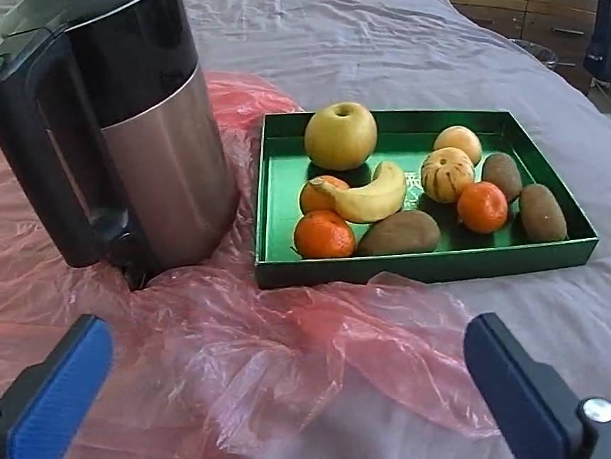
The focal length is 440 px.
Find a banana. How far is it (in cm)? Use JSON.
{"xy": [371, 195], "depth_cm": 33.8}
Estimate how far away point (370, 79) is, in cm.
58.5
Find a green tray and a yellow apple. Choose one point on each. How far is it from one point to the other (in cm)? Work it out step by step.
Green tray: at (428, 263), depth ≈ 31.0 cm
Yellow apple: at (340, 135), depth ≈ 41.3 cm
Gap across the image ≈ 11.9 cm
Depth gap = 41.3 - 31.0 = 10.3 cm
Straight-line distance = sqrt(gap across the image^2 + depth gap^2) = sqrt(11.9^2 + 10.3^2) = 15.7 cm
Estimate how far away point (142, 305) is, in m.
0.310
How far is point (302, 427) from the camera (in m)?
0.227
